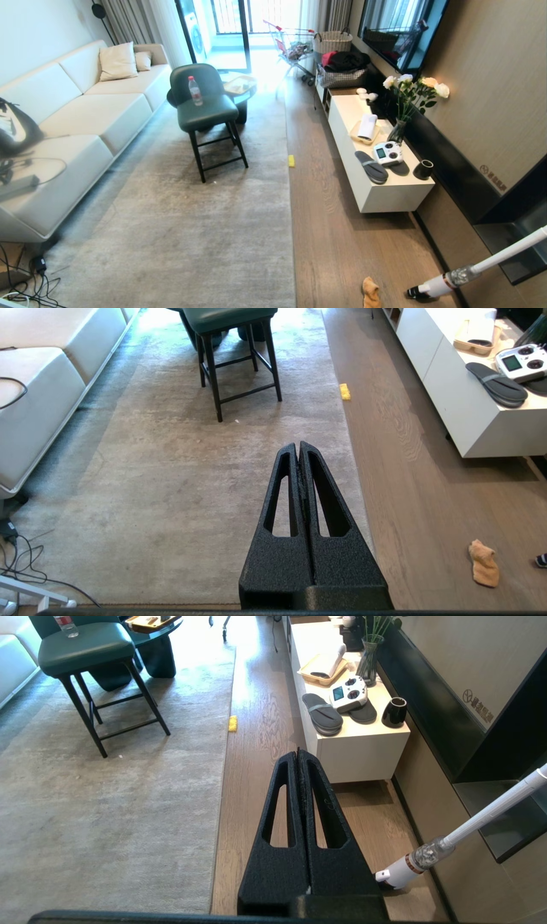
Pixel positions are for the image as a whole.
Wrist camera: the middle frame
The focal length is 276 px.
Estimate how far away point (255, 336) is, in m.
2.100
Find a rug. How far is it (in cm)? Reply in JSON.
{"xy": [180, 487], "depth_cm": 137.6}
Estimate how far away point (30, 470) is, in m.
1.318
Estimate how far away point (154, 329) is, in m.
2.389
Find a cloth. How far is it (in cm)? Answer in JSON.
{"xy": [483, 563], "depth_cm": 106.1}
